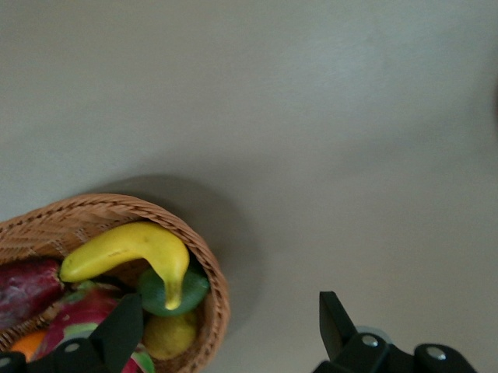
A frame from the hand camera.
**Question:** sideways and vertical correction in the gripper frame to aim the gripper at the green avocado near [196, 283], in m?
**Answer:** Left 0.043 metres / down 0.053 metres

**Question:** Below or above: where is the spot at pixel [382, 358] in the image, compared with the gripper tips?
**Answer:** Below

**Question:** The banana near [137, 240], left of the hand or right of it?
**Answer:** Left

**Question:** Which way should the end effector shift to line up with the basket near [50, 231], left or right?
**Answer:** Left

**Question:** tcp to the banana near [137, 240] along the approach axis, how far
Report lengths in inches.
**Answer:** 5.2 inches

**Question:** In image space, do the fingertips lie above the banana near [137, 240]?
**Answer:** No

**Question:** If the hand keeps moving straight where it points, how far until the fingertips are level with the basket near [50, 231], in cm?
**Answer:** 16.0 centimetres

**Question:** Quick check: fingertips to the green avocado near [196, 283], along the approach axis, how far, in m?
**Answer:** 0.135 metres

